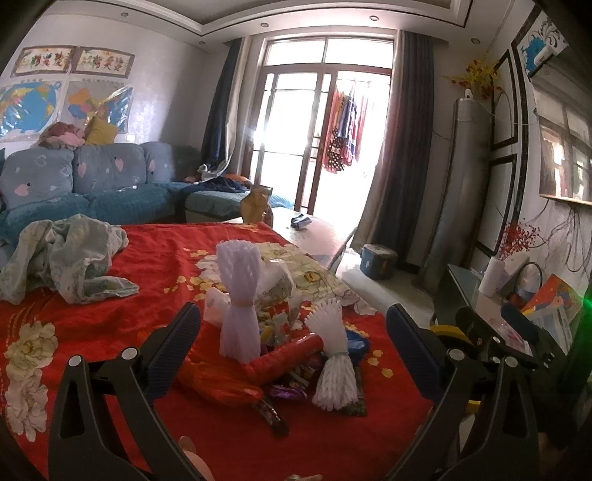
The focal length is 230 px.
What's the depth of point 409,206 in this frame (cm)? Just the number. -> 191
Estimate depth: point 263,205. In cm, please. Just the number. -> 116
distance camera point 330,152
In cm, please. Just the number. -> 292
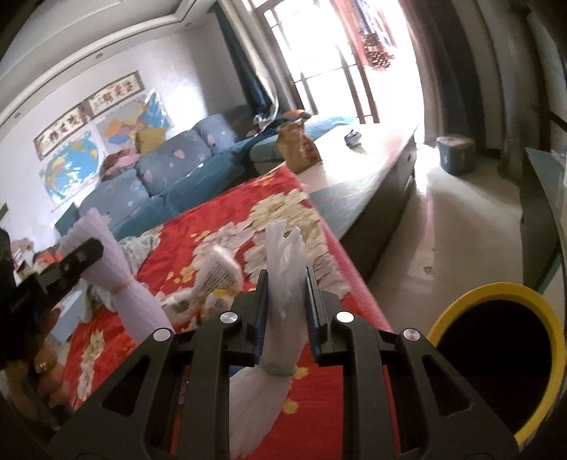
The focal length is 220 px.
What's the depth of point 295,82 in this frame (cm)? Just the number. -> 232
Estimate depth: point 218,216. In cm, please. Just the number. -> 61
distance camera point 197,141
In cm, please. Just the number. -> 252
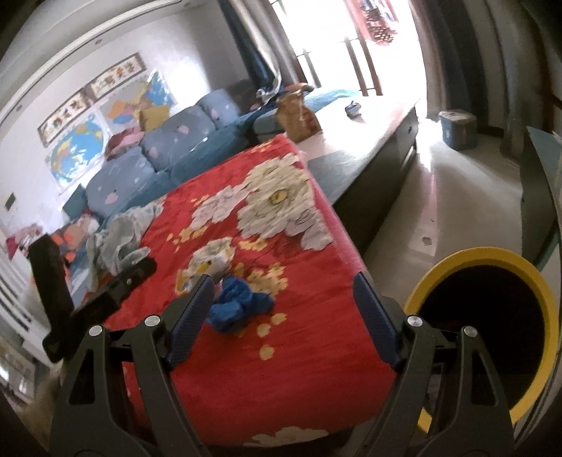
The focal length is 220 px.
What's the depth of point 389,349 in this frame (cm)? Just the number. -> 6
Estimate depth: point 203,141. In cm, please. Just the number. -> 223
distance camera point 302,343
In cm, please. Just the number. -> 19
